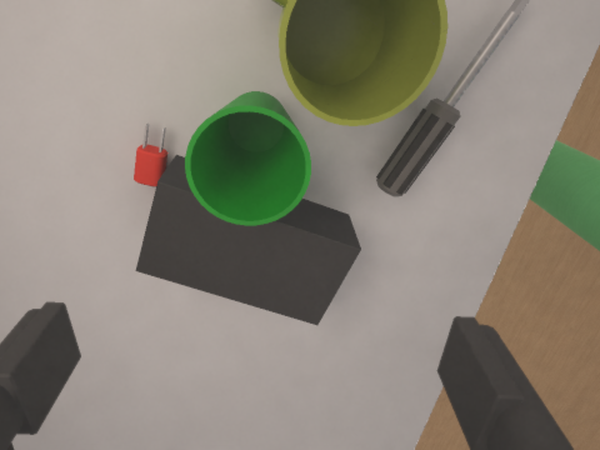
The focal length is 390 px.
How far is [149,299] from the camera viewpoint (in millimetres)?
377

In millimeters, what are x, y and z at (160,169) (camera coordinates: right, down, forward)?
(-109, -43, 297)

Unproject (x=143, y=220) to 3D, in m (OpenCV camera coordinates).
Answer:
(-0.139, -0.004, 0.335)

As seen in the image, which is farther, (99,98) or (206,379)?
(206,379)

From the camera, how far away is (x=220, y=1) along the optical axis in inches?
10.25

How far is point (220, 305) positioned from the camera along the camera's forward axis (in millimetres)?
385

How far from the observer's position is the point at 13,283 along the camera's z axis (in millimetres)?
360

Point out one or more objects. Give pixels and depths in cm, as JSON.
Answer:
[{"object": "mug", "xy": [360, 55], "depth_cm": 27.9}, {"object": "box", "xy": [249, 256], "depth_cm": 29.0}, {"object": "cup", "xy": [249, 161], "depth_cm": 29.2}, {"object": "plug", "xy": [150, 160], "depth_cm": 29.1}, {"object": "screwdriver", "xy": [438, 118], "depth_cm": 28.3}]

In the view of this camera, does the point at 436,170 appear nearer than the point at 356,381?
Yes

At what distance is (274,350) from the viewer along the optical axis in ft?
1.369

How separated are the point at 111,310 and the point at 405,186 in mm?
303

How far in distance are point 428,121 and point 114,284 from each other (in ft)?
1.018

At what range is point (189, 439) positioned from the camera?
1.593 feet

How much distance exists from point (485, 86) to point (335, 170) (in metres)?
0.122

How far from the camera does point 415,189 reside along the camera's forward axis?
0.335 metres

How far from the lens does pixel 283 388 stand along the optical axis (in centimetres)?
44.6

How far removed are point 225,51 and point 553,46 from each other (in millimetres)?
228

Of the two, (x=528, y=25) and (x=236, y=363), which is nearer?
(x=528, y=25)
